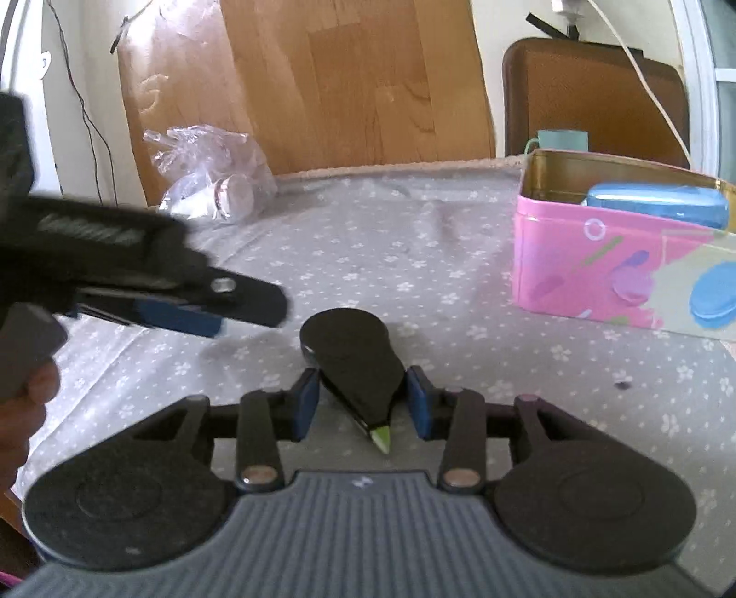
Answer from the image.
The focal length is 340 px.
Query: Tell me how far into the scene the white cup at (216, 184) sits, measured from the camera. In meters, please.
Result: 0.521 m, roughly.
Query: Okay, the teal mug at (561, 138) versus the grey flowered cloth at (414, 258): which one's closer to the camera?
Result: The grey flowered cloth, it seems.
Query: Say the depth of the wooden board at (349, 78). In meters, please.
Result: Close to 0.475 m.
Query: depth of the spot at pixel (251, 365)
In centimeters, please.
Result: About 19.0 cm from the camera.
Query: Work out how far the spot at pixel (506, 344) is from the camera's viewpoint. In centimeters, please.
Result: 17.0 cm.
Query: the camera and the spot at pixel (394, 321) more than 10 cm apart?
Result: yes
